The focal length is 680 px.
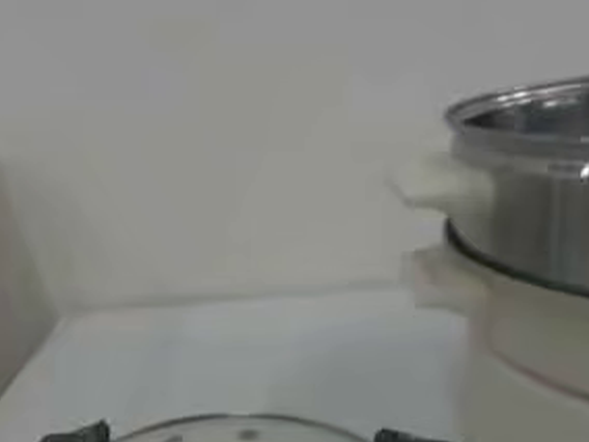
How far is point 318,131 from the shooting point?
0.71 metres

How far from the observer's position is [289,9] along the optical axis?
0.69m

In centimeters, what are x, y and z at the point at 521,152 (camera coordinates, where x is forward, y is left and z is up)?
(34.8, -10.9, 3.2)

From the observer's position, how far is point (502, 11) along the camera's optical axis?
2.235ft

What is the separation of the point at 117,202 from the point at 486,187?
0.47 meters

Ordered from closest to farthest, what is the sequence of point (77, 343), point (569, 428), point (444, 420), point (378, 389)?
point (569, 428) < point (444, 420) < point (378, 389) < point (77, 343)

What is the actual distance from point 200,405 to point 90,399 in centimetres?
10.3

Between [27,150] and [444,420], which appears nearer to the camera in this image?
[444,420]

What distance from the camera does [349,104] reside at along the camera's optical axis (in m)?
0.71

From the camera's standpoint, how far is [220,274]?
75.3cm

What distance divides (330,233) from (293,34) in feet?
0.68

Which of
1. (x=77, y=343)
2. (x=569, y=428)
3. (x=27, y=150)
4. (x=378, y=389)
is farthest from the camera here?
(x=27, y=150)

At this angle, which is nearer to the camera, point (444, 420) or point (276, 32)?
point (444, 420)

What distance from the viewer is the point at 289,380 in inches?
22.52

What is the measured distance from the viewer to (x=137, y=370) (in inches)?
24.01

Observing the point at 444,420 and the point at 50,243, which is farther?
the point at 50,243

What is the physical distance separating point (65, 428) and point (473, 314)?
1.102 ft

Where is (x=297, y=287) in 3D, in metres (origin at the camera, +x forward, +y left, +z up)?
(0.752, -0.001, -0.073)

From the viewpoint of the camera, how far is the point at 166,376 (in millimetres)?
593

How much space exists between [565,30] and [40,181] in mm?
551

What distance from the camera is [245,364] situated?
60.5 cm

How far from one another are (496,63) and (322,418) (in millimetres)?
389

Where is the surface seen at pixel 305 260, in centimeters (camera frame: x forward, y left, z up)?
(74.8, -1.0, -4.4)
